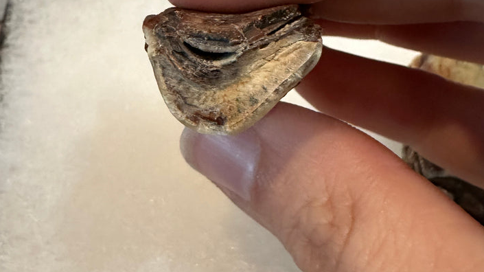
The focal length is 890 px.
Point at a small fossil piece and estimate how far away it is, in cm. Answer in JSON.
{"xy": [228, 62], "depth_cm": 12.7}
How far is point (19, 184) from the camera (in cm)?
18.3
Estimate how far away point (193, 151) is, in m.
0.148
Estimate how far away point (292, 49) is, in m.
0.127
